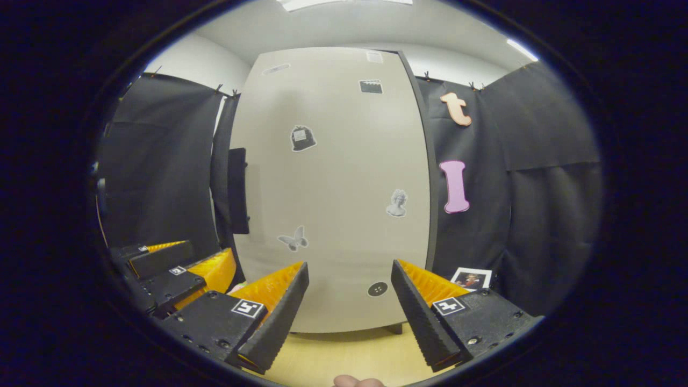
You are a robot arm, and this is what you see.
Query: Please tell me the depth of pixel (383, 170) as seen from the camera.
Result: 25.8 cm
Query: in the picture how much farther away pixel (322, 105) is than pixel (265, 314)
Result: 17.9 cm
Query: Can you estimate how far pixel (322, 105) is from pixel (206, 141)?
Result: 118.1 cm
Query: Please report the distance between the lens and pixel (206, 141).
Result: 86.7 cm
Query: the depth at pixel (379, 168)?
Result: 25.7 cm
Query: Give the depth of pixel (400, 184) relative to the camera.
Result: 26.1 cm
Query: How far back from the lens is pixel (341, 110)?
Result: 24.7 cm
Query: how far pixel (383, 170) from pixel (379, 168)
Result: 0.7 cm
